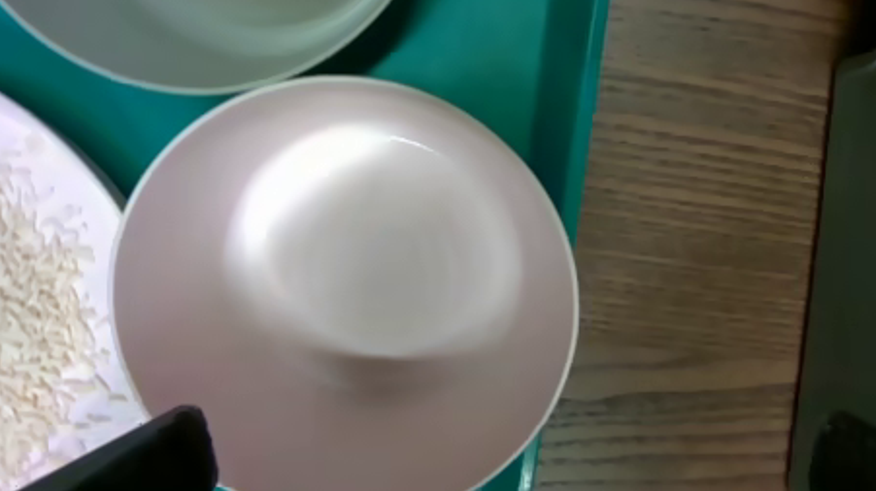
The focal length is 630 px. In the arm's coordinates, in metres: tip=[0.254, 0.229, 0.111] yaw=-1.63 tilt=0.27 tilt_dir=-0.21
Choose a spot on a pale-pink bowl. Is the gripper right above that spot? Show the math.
Pale-pink bowl: at (342, 276)
Spot straight below the gripper: (496, 265)
Error right in the picture ~ -0.050 m
Error up in the picture ~ -0.004 m
Picture right, in the arm's axes = (cos(yaw), sin(yaw)) = (cos(-1.63), sin(-1.63)) = (-0.059, -0.998)
Picture up, in the arm's axes = (-sin(yaw), cos(yaw)) = (0.998, -0.059)
Move = error right * picture right + error up * picture up = -0.050 * (-0.059, -0.998) + (-0.004) * (0.998, -0.059) = (-0.001, 0.050) m
Target = tip + move = (0.254, 0.229) + (-0.001, 0.050) = (0.253, 0.279) m
Length of the move = sqrt((-0.001)**2 + 0.050**2) = 0.050 m
Lined up (within 0.02 m)? 0.050 >= 0.02, so no
